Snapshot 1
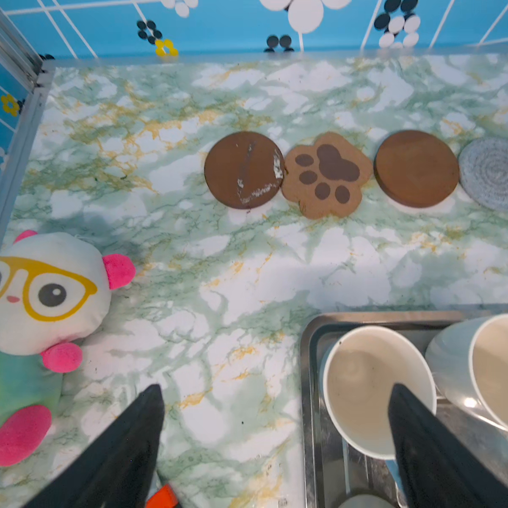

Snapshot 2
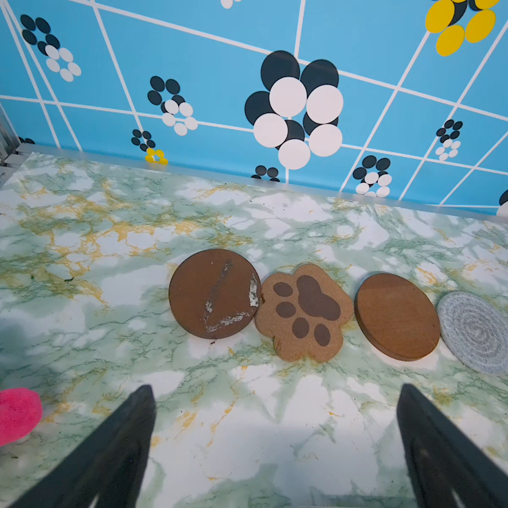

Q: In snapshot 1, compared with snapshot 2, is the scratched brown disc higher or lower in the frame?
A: Higher
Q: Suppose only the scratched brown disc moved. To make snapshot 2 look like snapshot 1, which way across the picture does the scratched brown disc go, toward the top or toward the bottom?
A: Toward the top
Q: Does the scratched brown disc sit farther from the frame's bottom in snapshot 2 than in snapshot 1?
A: No
